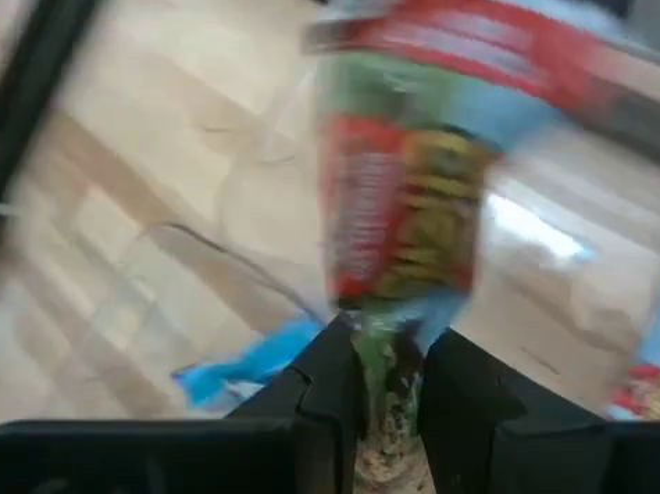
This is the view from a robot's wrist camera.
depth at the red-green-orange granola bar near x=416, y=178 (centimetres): 8.0
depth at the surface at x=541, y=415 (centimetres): 5.8
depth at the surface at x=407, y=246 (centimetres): 8.0
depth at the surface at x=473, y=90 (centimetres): 7.8
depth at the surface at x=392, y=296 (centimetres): 8.2
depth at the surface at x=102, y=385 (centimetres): 38.6
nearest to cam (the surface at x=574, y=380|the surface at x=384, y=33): surface at x=384, y=33
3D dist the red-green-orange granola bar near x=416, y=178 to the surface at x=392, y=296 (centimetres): 2.2
